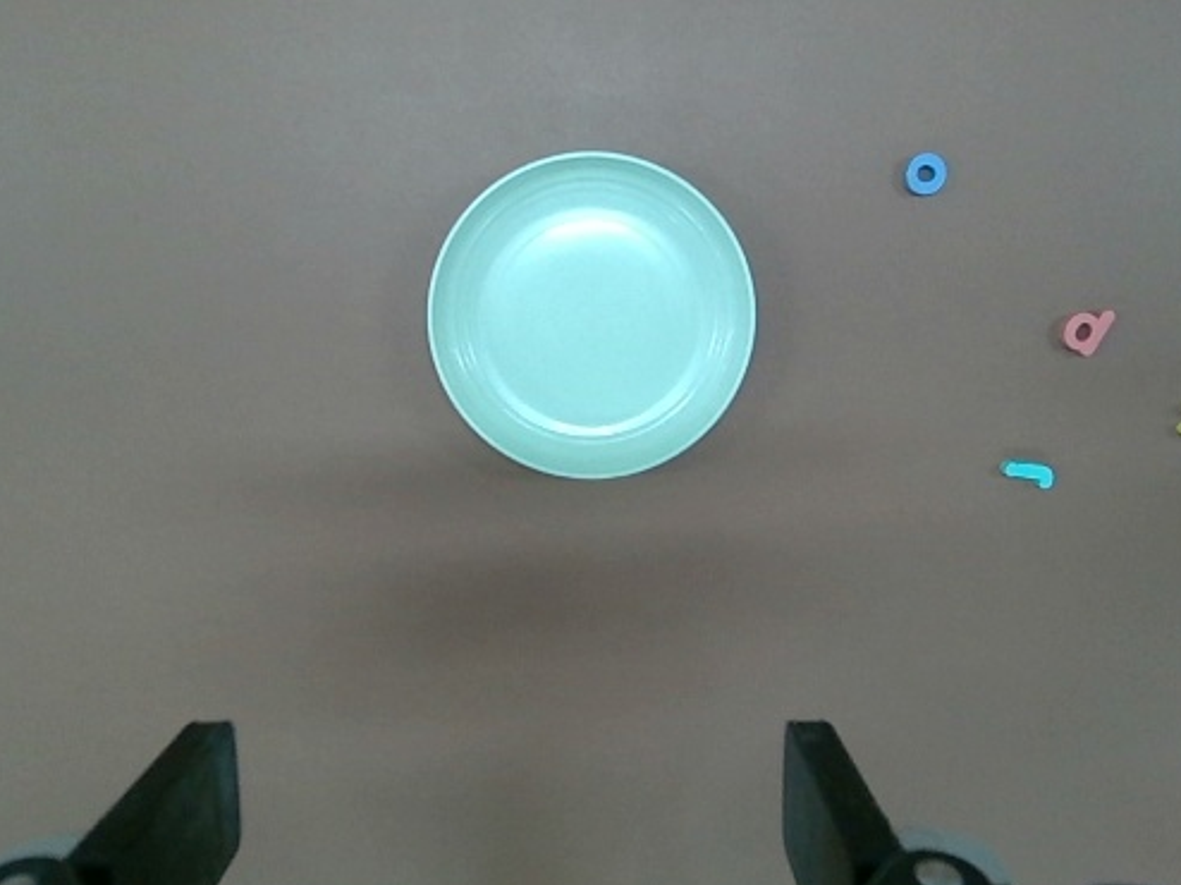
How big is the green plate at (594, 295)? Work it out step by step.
Actual size ~ 19.7 cm
Opposite edges: (429, 315), (754, 315)
Size in pixels = 754 - 429 = 325 px
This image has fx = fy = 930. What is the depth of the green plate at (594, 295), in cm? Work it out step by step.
Depth = focal length * actual size / size in pixels = 930 * 19.7 / 325 = 56.4 cm
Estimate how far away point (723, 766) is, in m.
0.635
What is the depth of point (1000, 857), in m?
0.649
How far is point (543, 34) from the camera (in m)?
0.559
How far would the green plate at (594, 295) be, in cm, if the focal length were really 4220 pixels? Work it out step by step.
Depth = focal length * actual size / size in pixels = 4220 * 19.7 / 325 = 255.8 cm
